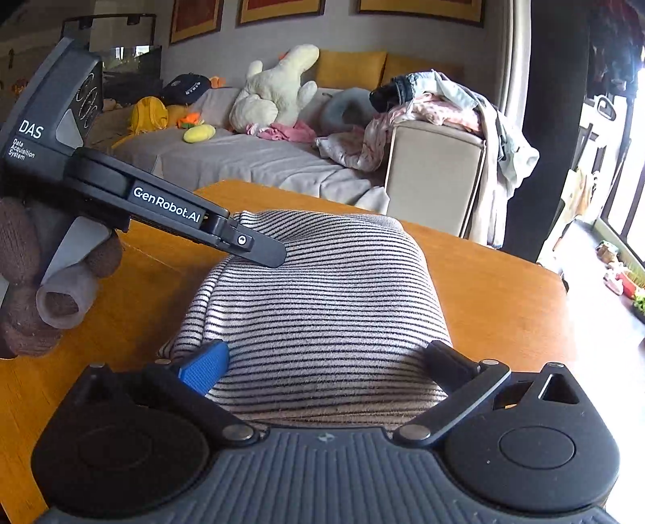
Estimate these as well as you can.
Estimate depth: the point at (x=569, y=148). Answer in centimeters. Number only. 81.8
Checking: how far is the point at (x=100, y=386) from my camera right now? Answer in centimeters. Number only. 6.5
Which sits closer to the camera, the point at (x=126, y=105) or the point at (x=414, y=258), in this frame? point at (x=414, y=258)
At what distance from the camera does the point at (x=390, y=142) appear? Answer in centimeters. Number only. 77.8
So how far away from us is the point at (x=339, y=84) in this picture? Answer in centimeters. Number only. 132.9
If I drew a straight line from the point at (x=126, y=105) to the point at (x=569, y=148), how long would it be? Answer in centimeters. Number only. 287.8
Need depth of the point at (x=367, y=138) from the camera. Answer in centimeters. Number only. 81.5
